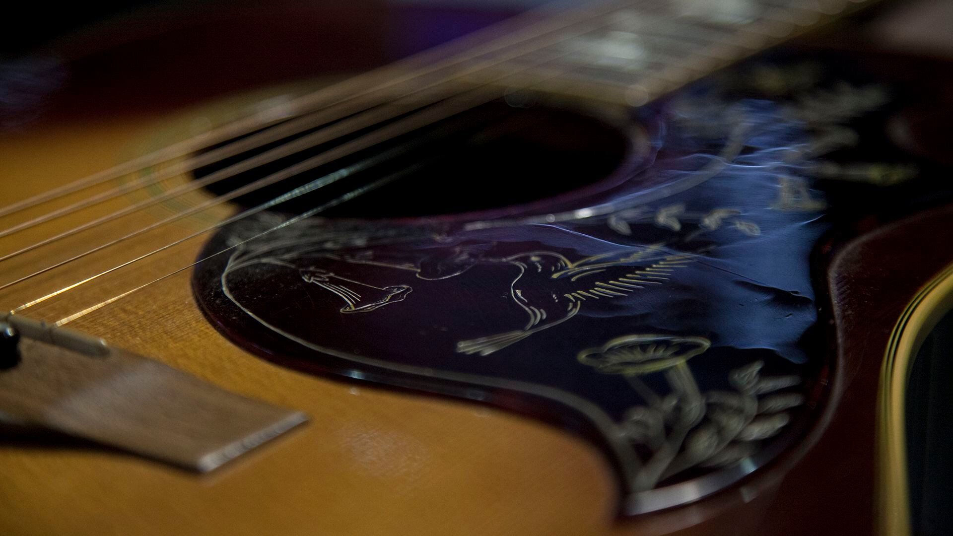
Lengthwise, the guitar soundhole comes in at around 99mm.
